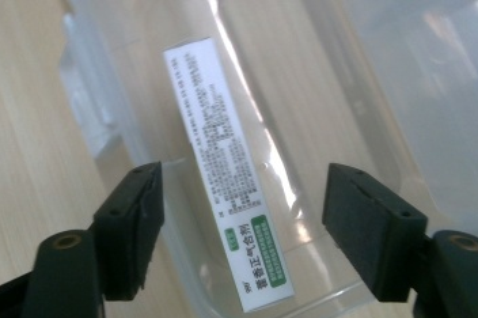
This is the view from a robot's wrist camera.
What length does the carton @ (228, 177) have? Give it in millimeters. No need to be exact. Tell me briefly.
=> 140 mm end to end.
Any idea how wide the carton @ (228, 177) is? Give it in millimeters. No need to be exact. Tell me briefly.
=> Around 26 mm across.
